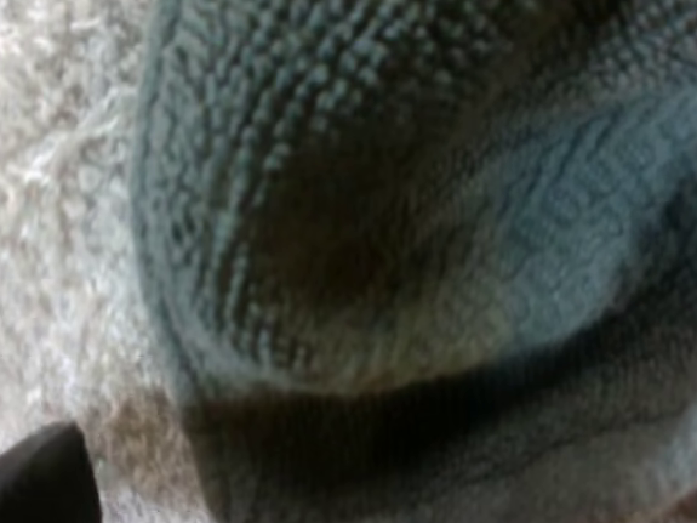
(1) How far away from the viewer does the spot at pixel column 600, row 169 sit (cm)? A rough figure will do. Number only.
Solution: 10
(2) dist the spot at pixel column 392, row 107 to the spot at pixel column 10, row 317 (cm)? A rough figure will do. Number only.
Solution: 7
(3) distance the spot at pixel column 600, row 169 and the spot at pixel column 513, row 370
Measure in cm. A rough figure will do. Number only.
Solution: 3
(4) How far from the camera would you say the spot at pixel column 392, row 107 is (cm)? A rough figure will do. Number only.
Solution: 9
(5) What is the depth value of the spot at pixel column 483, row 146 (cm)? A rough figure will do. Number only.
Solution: 9
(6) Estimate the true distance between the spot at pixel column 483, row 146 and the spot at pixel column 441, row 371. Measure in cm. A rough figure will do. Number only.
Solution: 3
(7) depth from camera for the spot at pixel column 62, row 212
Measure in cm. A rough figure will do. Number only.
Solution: 11
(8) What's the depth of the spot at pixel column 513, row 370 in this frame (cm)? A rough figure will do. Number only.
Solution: 11
